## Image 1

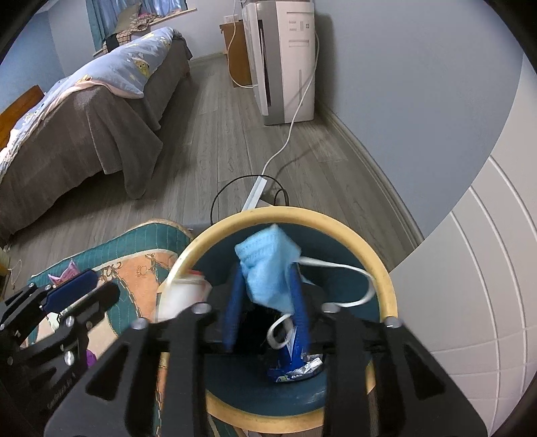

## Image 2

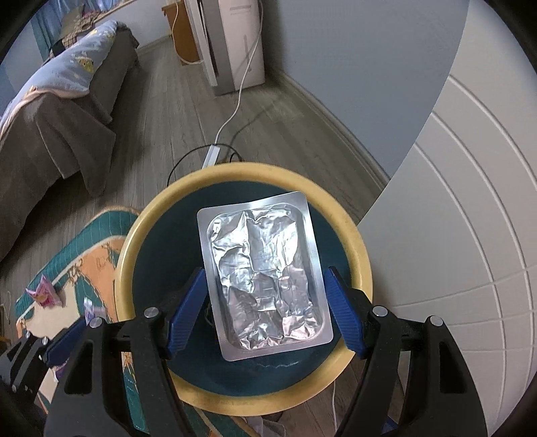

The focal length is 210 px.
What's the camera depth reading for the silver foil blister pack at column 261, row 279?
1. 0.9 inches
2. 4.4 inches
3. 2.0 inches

2

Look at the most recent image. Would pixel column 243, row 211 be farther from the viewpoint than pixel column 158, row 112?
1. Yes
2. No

2

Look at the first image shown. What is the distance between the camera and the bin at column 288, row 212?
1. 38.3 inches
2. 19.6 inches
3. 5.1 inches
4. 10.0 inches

4

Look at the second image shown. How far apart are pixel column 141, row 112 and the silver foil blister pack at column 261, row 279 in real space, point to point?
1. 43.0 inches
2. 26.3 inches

1

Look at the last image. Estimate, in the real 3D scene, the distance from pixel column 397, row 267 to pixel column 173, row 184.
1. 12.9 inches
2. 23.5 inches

1

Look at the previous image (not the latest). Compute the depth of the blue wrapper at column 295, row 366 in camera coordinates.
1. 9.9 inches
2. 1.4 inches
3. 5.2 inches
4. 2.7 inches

1

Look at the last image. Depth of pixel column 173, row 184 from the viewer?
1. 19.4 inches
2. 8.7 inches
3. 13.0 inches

2

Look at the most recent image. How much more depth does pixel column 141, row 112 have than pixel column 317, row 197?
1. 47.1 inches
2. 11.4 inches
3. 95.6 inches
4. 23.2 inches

4

